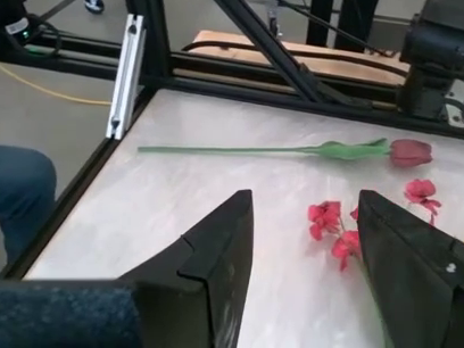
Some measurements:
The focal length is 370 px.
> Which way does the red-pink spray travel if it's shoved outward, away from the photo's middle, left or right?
right
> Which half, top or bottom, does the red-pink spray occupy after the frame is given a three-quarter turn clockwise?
top
